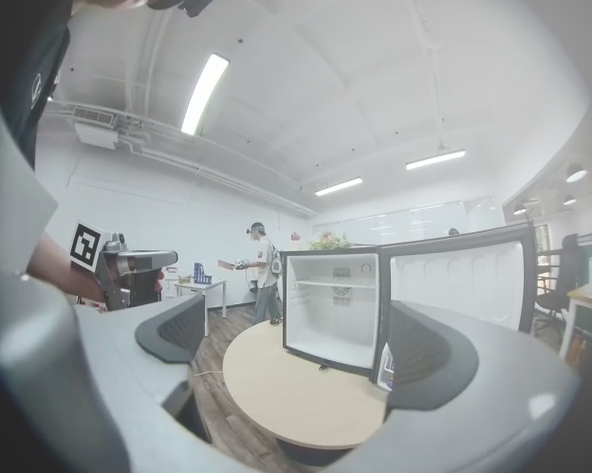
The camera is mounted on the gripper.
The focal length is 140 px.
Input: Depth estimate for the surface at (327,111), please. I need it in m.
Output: 2.24 m.
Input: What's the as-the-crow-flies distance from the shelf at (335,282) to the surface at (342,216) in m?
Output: 4.48 m.
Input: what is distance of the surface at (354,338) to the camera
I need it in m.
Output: 0.60 m.
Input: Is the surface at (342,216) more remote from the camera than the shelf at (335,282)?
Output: Yep.
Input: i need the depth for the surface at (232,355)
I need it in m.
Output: 0.50 m.
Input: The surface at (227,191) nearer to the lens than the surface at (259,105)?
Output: Nope.
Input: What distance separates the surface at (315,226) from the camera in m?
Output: 5.32 m.
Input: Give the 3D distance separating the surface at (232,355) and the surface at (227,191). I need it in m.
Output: 3.53 m.
